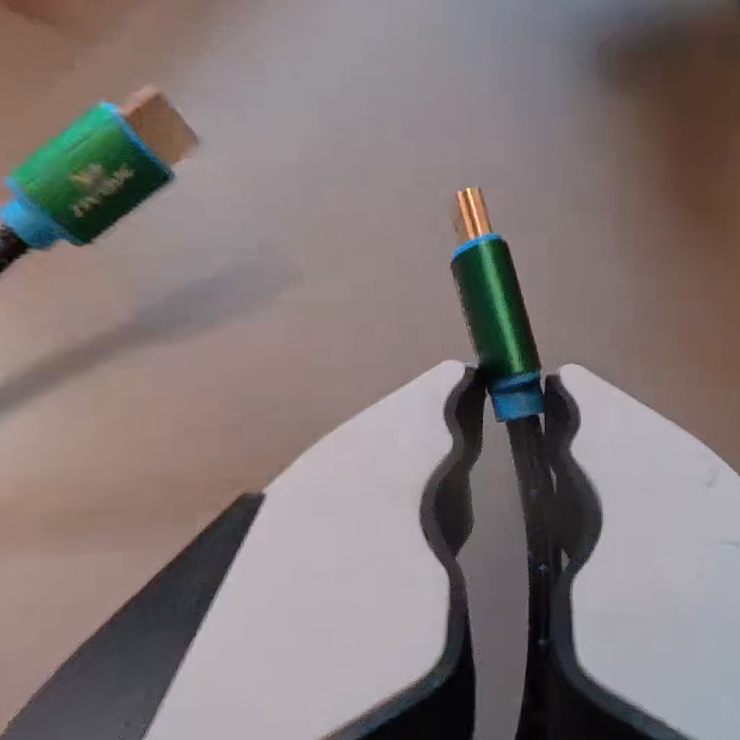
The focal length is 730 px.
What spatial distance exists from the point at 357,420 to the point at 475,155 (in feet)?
0.525

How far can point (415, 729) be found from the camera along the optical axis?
6.7 centimetres

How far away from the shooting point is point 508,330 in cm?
13.0

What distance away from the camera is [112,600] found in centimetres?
20.0

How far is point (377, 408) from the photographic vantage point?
0.114 meters

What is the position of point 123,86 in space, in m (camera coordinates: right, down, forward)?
(-0.065, -0.080, 0.236)

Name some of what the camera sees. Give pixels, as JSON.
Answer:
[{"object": "black braided HDMI cable", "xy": [540, 581]}]

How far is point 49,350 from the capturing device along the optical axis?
0.706 feet

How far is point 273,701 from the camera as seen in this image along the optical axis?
0.070m

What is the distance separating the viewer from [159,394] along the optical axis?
0.215 metres

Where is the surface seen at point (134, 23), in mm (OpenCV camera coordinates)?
(-63, -100, 242)

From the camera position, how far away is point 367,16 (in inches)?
9.97
